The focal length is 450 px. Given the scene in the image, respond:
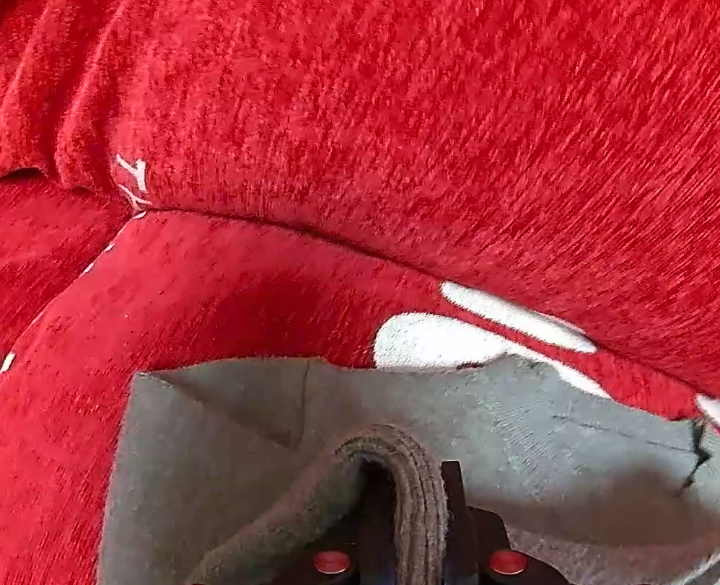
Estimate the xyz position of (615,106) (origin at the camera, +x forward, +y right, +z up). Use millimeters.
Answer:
(121, 80, 65)

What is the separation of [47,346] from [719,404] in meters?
0.42

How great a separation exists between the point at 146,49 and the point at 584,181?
0.19 m

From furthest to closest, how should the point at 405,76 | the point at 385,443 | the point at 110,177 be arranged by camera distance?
the point at 110,177 > the point at 405,76 > the point at 385,443

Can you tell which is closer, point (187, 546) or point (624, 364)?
point (187, 546)

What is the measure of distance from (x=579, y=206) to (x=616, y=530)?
0.14 m

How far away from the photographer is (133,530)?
0.11 m

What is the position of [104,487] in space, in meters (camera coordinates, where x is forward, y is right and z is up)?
(0.133, -0.097, -0.066)

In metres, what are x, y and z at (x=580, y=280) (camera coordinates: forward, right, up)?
(0.178, 0.095, 0.007)

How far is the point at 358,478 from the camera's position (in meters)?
0.11

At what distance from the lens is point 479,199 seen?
6.41 inches

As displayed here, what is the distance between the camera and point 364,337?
0.652ft

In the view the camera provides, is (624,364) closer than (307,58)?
No

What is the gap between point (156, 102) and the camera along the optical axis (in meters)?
0.18

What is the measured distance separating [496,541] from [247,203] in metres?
0.18

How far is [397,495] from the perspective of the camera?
9.5 cm

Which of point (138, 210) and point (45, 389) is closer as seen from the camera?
point (45, 389)

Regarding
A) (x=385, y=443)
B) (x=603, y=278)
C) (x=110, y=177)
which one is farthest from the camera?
(x=110, y=177)

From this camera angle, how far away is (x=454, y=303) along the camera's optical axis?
0.23 m

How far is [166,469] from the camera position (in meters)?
0.13

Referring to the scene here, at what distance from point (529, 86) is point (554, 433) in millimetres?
146

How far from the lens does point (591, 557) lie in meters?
0.14

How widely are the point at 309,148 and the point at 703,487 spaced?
266mm
